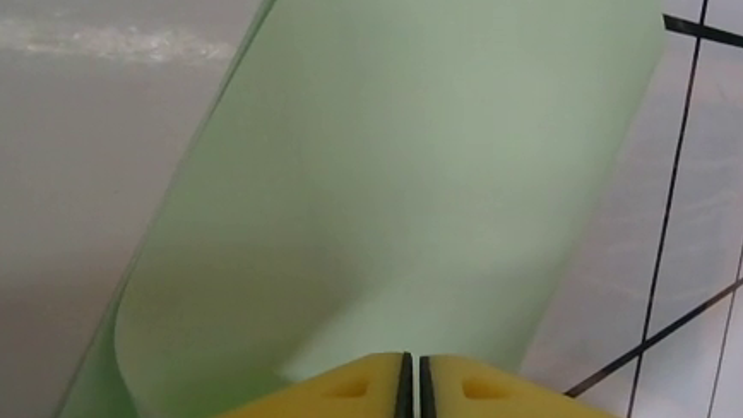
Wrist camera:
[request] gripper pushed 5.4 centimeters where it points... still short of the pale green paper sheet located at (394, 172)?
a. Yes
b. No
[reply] b. No
